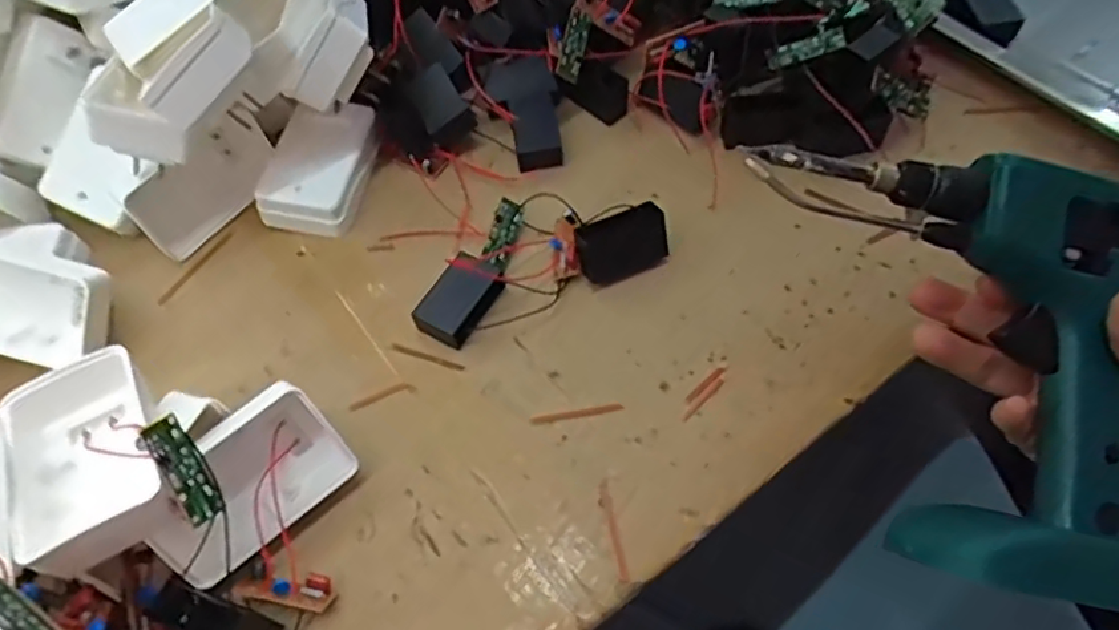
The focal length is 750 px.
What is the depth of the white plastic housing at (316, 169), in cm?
46.6
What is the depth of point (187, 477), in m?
0.300
